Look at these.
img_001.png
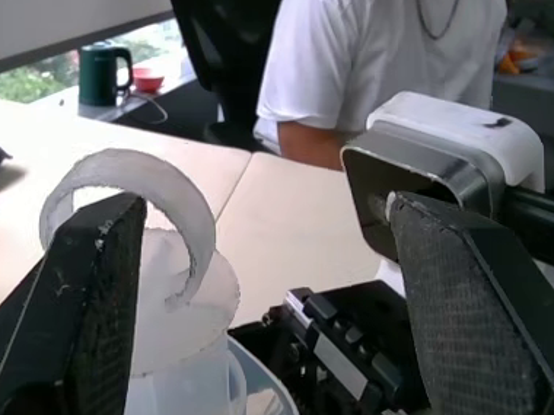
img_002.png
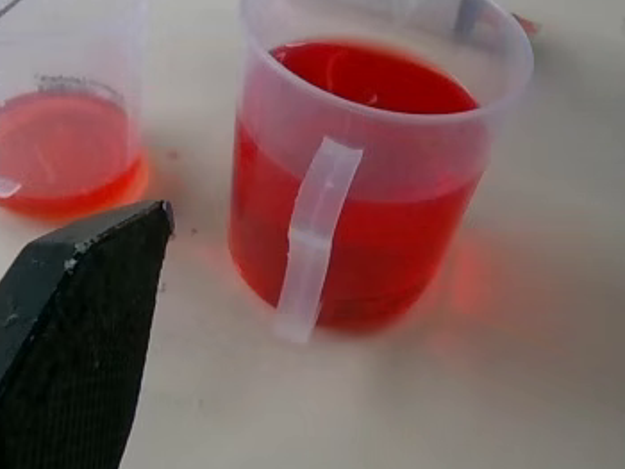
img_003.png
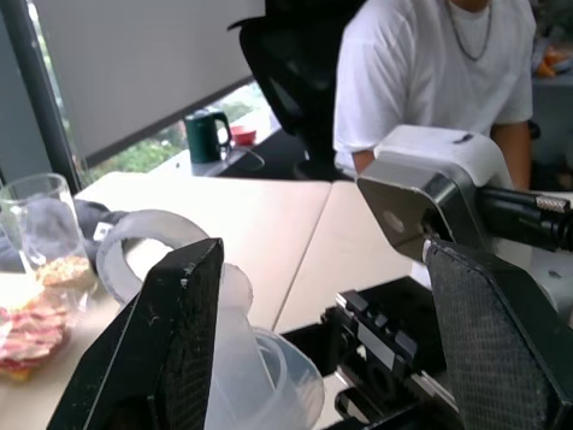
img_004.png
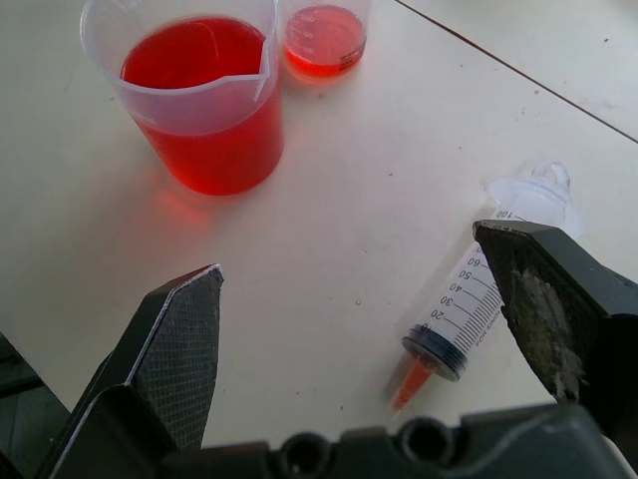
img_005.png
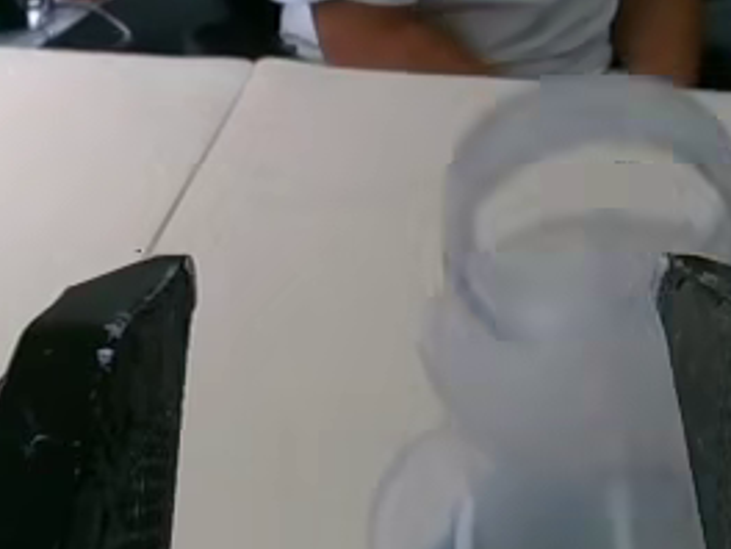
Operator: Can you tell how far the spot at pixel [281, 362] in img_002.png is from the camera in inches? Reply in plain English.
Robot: The distance from the camera to the spot at pixel [281, 362] in img_002.png is 9.6 inches.
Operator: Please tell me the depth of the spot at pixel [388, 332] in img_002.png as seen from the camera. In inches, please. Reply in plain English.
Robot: In camera coordinates, the spot at pixel [388, 332] in img_002.png has a depth of 10.2 inches.
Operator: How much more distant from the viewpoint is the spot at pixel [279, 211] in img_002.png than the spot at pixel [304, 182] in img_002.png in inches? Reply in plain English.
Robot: With the spot at pixel [304, 182] in img_002.png set to zero depth, the spot at pixel [279, 211] in img_002.png sits at 1.2 inches.
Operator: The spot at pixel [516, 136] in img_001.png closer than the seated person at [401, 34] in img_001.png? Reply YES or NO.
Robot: YES
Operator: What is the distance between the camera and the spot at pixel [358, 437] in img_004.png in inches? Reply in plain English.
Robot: The distance from the camera to the spot at pixel [358, 437] in img_004.png is 2.1 inches.
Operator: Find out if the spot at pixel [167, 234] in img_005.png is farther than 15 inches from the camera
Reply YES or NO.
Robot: YES
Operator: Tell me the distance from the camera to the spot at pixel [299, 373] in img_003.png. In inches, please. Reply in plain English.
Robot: From where the picture was taken, the spot at pixel [299, 373] in img_003.png is about 5.4 inches away.
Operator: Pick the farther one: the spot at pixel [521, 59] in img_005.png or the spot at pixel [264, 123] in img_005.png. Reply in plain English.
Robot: For the spot at pixel [521, 59] in img_005.png versus the spot at pixel [264, 123] in img_005.png, the deeper object is the spot at pixel [521, 59] in img_005.png.
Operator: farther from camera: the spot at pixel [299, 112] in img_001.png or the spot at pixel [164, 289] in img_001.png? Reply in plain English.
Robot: Of the spot at pixel [299, 112] in img_001.png and the spot at pixel [164, 289] in img_001.png, the one farther from the camera is the spot at pixel [299, 112] in img_001.png.
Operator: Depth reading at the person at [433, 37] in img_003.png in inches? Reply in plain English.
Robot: Relative to the camera, the person at [433, 37] in img_003.png sits at a depth of 35.0 inches.
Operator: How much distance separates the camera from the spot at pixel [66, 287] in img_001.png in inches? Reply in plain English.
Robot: The spot at pixel [66, 287] in img_001.png appears at a camera distance of 2.7 inches.
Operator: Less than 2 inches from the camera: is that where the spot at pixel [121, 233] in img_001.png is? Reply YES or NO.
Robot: NO
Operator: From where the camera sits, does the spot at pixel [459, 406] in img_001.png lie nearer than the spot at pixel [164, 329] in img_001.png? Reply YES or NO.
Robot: YES
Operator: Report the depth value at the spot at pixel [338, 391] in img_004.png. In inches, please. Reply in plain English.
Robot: The z-distance from the camera to the spot at pixel [338, 391] in img_004.png is 8.4 inches.
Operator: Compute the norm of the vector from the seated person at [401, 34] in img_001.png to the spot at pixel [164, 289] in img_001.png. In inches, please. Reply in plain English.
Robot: The seated person at [401, 34] in img_001.png and the spot at pixel [164, 289] in img_001.png sit about 34.9 inches from each other.
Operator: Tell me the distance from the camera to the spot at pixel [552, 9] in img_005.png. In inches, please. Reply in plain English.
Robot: From the lens, the spot at pixel [552, 9] in img_005.png is about 39.2 inches away.
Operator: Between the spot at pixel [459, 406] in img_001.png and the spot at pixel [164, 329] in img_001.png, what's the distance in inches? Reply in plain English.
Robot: The spot at pixel [459, 406] in img_001.png and the spot at pixel [164, 329] in img_001.png sit about 2.5 inches from each other.
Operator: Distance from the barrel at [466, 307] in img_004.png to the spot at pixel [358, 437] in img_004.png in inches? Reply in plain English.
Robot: The distance from the spot at pixel [358, 437] in img_004.png to the barrel at [466, 307] in img_004.png is 7.3 inches.
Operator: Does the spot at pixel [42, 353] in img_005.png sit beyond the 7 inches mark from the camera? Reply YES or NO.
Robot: NO
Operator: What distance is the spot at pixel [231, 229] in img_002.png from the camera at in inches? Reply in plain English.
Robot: From where the picture was taken, the spot at pixel [231, 229] in img_002.png is about 10.2 inches away.
